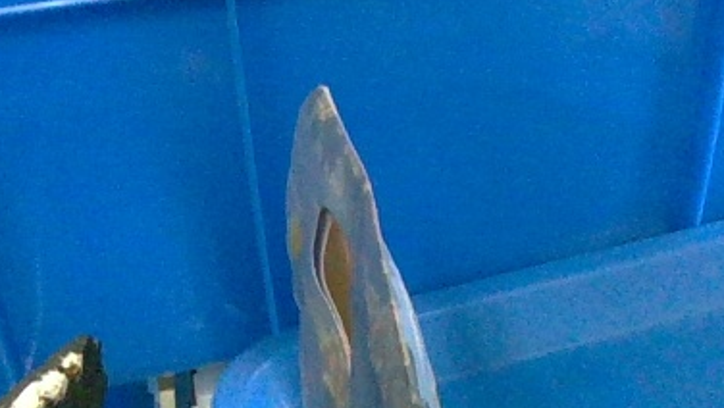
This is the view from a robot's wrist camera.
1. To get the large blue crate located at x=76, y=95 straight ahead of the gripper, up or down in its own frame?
down
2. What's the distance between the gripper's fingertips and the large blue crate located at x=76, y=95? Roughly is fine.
19 centimetres
